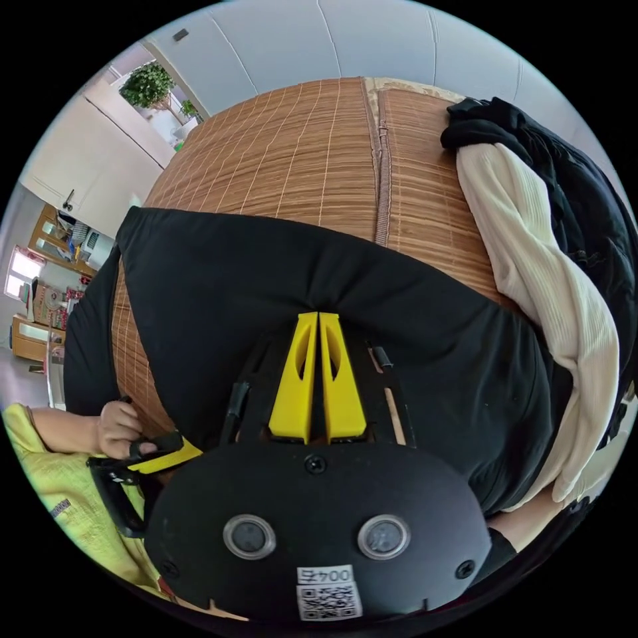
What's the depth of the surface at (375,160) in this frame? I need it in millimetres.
Around 229 mm

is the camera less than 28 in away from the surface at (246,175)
Yes

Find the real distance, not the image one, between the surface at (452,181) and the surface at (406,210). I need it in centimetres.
Around 12.4 cm

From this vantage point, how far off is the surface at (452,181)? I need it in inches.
Around 7.8 in

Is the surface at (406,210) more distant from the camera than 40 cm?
No

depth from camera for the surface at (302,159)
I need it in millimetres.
Around 262 mm

